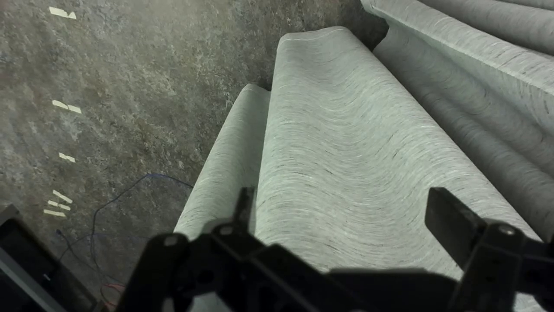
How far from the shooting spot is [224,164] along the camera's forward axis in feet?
2.081

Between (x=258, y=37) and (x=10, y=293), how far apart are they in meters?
1.876

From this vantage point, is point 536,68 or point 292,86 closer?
point 536,68

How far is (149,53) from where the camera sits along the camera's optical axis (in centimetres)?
131.5

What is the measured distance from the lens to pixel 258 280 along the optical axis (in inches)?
3.59

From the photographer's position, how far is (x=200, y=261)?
0.365ft

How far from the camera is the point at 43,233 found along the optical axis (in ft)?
6.136

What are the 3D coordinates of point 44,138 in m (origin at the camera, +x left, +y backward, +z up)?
(1.141, -1.548, 0.089)

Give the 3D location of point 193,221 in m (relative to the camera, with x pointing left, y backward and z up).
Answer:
(0.126, -0.471, -0.095)

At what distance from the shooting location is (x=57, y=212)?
5.841 ft

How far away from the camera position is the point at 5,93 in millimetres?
1442

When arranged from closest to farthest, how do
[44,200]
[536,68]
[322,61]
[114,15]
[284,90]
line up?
[536,68] → [284,90] → [322,61] → [114,15] → [44,200]

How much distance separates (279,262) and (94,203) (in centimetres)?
193.5

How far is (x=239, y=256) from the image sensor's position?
9.9 centimetres

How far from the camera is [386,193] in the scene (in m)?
0.404

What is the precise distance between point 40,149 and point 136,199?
0.515 m

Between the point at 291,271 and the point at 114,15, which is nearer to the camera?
the point at 291,271

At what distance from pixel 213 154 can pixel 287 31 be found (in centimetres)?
75.0

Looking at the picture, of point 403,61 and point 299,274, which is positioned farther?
point 403,61

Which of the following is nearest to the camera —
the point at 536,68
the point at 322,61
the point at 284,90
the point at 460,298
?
the point at 460,298

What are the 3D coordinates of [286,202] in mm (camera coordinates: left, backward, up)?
(-9, -354, -51)

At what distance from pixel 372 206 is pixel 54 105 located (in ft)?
5.212

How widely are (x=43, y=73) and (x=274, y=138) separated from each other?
1.394 meters
